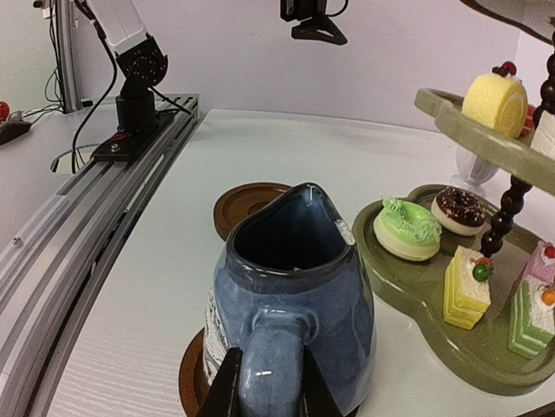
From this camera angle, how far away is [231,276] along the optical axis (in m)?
0.103

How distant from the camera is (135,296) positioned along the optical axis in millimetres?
208

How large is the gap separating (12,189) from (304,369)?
42.8 cm

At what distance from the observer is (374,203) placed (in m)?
0.310

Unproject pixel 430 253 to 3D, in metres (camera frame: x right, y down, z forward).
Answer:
(0.144, 0.040, 0.242)

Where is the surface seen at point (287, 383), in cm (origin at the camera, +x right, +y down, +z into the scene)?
(0.4, 4.5, 6.8)

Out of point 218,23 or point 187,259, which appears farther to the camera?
point 218,23

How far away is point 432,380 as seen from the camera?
0.160 meters

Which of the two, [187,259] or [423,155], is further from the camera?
[423,155]

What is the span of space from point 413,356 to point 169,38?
65.3 centimetres

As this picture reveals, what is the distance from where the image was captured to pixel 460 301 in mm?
182

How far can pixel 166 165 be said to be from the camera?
38.7 cm

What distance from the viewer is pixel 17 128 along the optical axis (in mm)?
445

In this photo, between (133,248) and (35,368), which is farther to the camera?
(133,248)

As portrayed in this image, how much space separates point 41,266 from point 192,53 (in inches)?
19.84

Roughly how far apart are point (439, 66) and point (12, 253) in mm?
785

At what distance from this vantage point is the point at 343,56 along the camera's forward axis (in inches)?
21.37

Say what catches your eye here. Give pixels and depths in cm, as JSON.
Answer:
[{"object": "aluminium rail", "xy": [96, 217], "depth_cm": 26.9}, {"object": "small blue-grey pot", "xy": [294, 287], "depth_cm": 9.4}, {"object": "brown coaster", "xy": [192, 376], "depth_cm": 15.4}]
